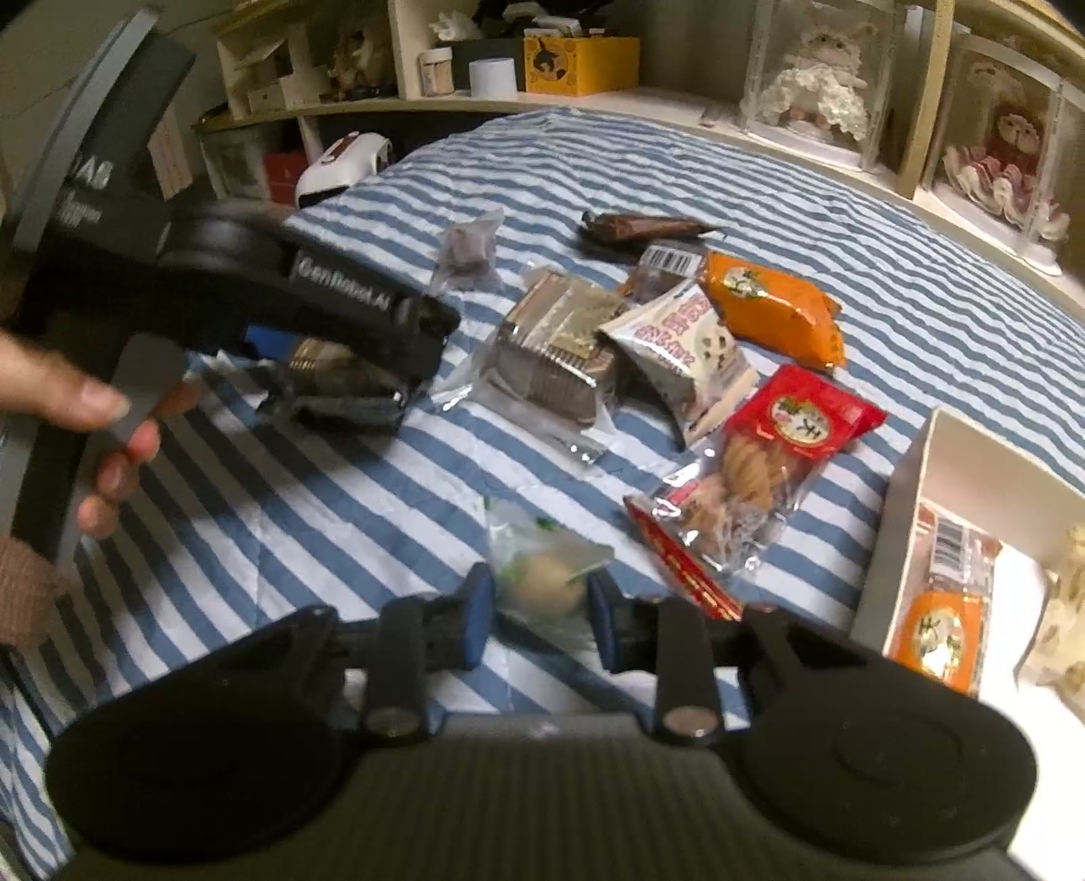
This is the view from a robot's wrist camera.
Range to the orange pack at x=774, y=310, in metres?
0.23 metres.
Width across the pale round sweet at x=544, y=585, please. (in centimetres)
2 centimetres.
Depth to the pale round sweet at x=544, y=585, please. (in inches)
5 inches.
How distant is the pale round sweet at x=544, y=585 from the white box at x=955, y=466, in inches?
8 inches.
